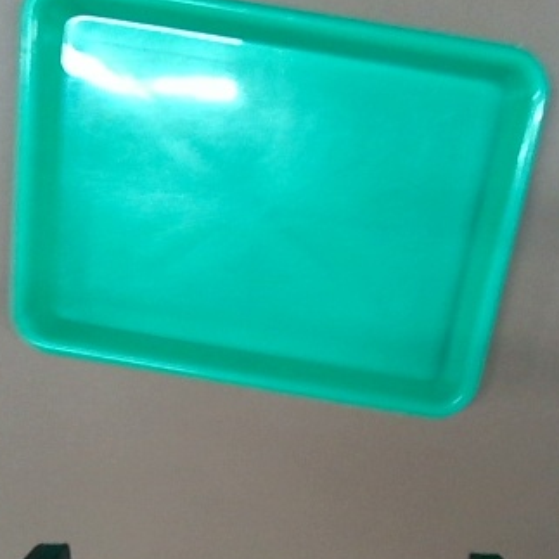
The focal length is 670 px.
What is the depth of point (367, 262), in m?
0.479
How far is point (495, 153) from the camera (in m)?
0.451
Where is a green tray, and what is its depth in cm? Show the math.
Position in the image: (272, 198)
Opposite edges: (15, 157), (514, 238)
Span in the image = √((514 − 15)² + (238 − 157)²) = 506 px
Physical span ≈ 33.7 cm
Depth = focal length × physical span / span in the image = 670 × 33.7 / 506 = 44.6 cm
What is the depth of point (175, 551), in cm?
55.9
